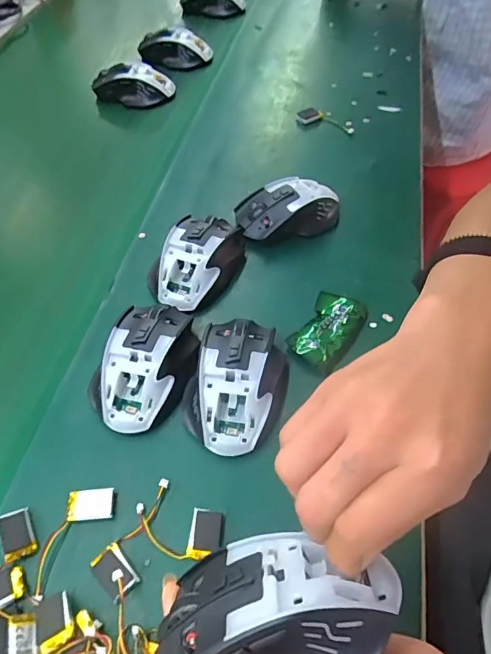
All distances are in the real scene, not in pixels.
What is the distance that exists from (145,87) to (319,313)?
0.47 m

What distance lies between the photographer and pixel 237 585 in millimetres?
212

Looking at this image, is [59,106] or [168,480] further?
[59,106]

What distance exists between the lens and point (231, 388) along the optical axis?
35.5 centimetres

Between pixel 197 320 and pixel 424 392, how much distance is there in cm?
26.6

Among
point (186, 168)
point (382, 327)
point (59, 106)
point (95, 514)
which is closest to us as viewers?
point (95, 514)

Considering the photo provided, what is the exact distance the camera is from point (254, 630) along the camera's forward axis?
193 millimetres

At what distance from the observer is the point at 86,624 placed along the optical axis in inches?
11.32

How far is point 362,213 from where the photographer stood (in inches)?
20.42

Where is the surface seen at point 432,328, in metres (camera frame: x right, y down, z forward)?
(0.094, 0.001, 0.232)

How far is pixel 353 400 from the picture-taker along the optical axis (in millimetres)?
204

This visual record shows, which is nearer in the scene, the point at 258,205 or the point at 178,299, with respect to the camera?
the point at 178,299

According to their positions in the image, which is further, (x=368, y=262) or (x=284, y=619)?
(x=368, y=262)

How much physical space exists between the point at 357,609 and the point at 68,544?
0.698 ft

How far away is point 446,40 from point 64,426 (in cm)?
90.0

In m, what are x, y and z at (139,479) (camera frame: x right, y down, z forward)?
(-0.079, 0.115, 0.351)

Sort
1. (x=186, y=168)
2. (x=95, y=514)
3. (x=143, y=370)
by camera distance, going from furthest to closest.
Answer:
(x=186, y=168), (x=143, y=370), (x=95, y=514)

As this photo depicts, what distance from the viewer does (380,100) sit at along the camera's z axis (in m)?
0.65

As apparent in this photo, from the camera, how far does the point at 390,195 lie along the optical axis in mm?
531

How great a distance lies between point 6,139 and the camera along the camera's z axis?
96.6cm

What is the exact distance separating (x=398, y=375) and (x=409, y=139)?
518mm

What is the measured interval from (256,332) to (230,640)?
24.0cm

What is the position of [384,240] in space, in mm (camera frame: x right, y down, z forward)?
(153, -95, 513)
